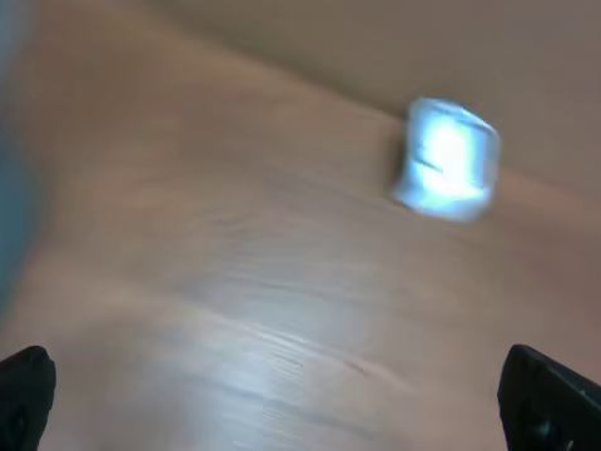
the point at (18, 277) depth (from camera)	406 mm
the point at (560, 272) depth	637 mm
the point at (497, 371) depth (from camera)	542 mm
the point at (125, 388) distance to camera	402 mm
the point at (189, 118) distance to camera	541 mm
